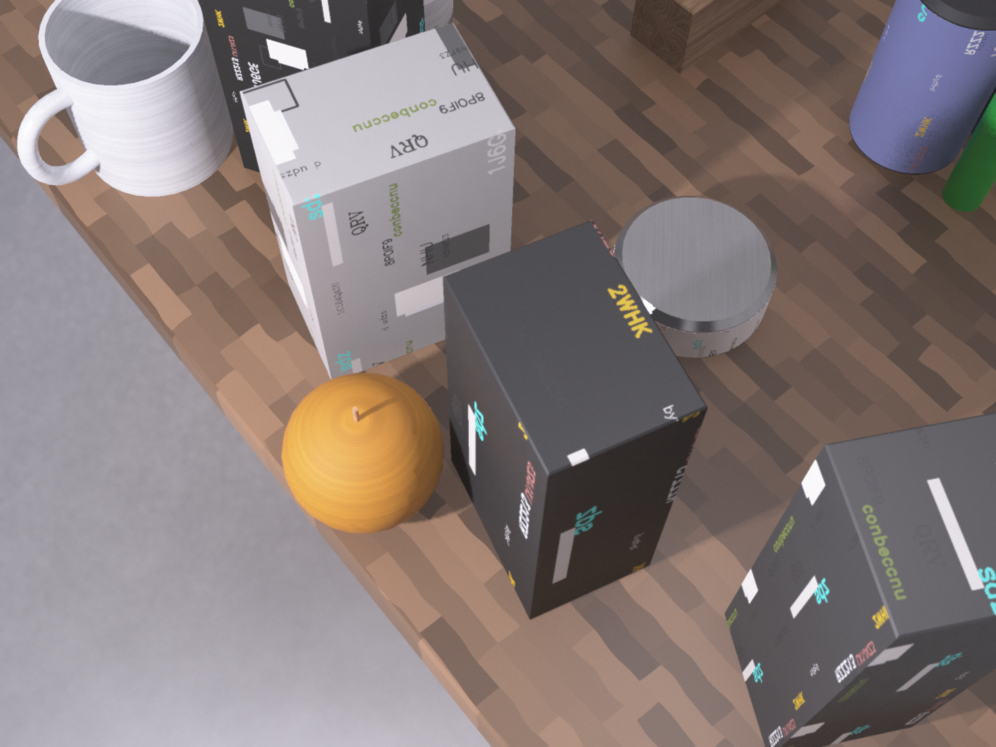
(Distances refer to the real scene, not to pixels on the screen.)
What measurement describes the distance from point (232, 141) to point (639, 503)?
0.351m

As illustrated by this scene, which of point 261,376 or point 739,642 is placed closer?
point 739,642

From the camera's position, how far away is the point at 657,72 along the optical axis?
72.9cm

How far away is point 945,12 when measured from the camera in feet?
1.943

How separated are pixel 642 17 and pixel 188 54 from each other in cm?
27.1

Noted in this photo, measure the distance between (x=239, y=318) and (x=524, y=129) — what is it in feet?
0.660

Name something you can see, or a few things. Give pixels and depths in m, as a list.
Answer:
- can [699, 272]: 0.619 m
- box [383, 189]: 0.507 m

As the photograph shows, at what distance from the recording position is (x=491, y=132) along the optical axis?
50.9 cm

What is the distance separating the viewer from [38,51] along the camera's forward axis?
73.0 cm

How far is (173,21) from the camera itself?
66.7cm

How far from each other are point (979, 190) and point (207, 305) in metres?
0.427

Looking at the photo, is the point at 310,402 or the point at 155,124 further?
the point at 155,124

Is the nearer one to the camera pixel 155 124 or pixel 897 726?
pixel 897 726

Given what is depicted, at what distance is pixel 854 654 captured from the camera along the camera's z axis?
410 millimetres

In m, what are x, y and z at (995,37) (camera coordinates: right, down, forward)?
(0.246, -0.166, 0.595)

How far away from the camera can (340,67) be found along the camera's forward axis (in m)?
0.525

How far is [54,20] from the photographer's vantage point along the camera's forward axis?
24.84 inches

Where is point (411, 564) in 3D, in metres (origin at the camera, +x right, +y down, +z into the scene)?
(-0.042, 0.092, 0.578)
